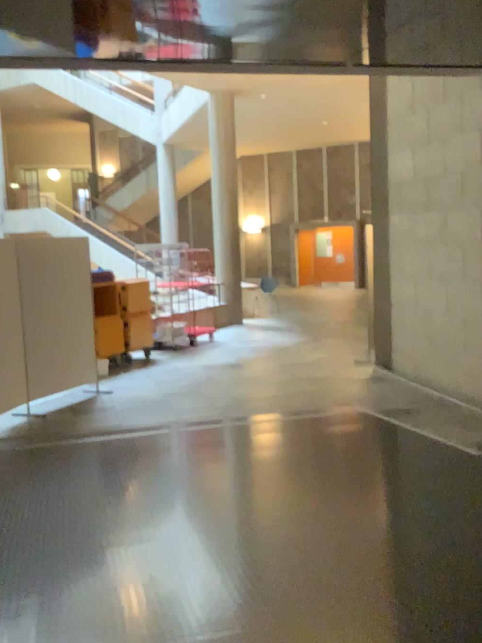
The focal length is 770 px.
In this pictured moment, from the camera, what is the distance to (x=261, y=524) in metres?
4.12

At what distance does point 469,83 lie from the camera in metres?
1.14

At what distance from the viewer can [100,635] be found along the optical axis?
10.0ft

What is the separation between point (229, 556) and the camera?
3787mm

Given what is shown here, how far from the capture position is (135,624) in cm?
313

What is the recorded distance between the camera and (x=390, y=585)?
3353mm

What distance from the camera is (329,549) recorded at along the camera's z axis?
382cm

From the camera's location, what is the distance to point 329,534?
398cm

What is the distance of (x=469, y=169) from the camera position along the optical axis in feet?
3.84
